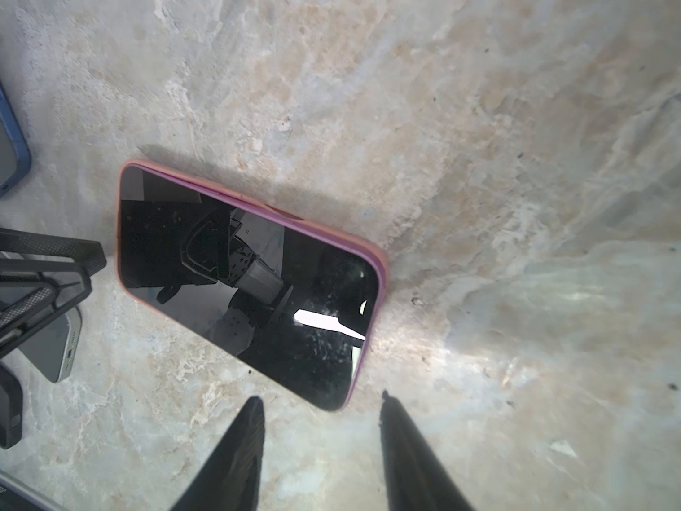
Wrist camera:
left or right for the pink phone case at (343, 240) right
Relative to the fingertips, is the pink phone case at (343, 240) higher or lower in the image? higher
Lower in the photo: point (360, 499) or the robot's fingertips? point (360, 499)
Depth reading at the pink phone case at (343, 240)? 124 millimetres
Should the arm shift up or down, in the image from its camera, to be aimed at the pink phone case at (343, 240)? up
